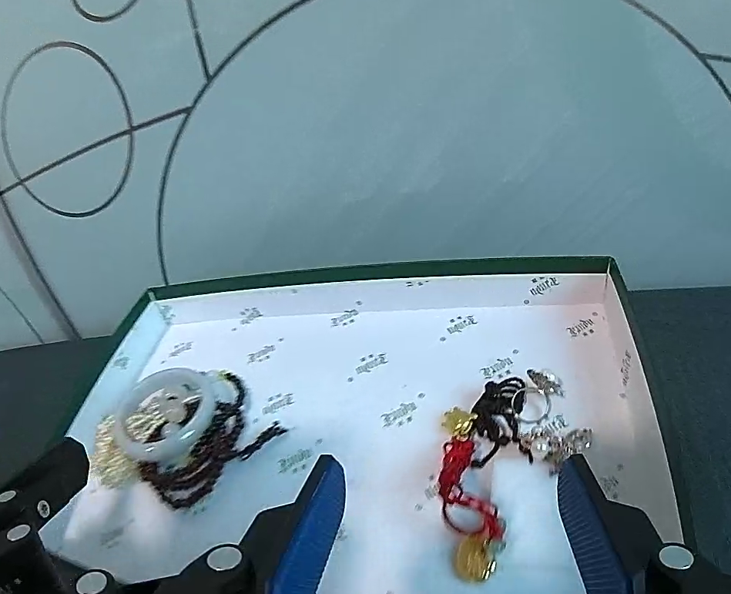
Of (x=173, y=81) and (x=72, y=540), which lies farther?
(x=173, y=81)

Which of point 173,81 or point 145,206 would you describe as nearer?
point 173,81

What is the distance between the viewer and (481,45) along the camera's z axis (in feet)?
0.80

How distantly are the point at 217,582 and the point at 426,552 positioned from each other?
0.14 m

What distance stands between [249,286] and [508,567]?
24.0 centimetres

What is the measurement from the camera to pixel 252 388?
28.2 cm

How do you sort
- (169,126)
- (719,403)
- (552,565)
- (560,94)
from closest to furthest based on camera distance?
(552,565) < (719,403) < (560,94) < (169,126)

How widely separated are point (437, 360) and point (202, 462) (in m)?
0.14

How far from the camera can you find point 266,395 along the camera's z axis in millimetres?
275

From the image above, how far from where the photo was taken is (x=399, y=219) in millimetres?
324

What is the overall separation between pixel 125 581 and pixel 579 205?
1.175 ft

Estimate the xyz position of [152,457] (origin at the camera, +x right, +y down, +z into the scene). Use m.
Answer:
(-0.122, 0.084, 0.236)

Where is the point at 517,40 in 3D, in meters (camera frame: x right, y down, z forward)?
(0.080, -0.152, 0.237)

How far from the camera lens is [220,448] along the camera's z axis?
0.24 m

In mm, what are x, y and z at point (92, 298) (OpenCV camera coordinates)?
(-268, -6, 408)

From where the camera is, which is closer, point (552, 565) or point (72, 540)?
point (552, 565)

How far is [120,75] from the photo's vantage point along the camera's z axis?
0.903ft

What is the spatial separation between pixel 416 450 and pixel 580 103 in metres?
0.23

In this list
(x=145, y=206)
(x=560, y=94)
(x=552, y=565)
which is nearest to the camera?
(x=552, y=565)

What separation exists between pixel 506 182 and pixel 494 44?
93 millimetres

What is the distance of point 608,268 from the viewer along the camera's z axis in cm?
25.7

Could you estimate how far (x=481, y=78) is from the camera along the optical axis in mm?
257

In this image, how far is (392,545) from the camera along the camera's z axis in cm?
18.5
